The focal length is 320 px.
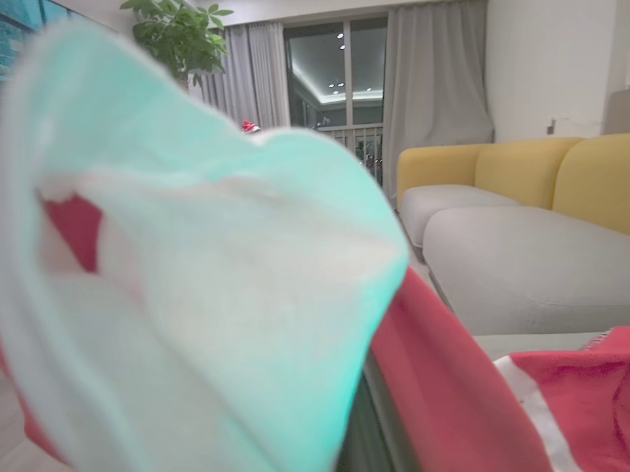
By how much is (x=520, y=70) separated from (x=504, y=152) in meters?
0.998

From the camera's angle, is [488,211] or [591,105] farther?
[591,105]

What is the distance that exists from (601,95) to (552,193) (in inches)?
24.69

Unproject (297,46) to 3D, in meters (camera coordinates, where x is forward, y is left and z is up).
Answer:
(3.931, 0.209, 2.281)

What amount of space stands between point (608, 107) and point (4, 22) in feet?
10.324

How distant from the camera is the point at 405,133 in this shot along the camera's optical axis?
350.0cm

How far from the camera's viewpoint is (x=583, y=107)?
183.8cm

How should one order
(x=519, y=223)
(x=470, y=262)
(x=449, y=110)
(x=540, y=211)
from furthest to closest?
(x=449, y=110) > (x=540, y=211) > (x=519, y=223) > (x=470, y=262)

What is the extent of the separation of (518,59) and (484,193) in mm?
1458

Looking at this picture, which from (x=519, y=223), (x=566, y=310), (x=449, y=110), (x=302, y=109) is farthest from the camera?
(x=302, y=109)

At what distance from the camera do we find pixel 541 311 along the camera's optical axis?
0.658 meters

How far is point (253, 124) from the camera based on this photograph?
3.618 metres

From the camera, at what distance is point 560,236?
1.013m

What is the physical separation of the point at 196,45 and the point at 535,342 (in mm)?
2992

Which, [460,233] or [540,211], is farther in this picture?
[540,211]

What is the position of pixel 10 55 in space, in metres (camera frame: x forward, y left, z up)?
(1.646, 1.579, 0.938)

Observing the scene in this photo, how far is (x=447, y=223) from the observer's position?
142.8 centimetres

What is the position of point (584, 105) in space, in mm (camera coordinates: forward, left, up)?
(1826, -1536, 748)

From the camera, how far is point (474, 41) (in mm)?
3342

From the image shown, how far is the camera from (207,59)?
269.0 centimetres

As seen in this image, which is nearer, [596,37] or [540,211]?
[540,211]

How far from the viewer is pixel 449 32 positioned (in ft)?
10.941

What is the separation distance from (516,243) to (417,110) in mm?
2831
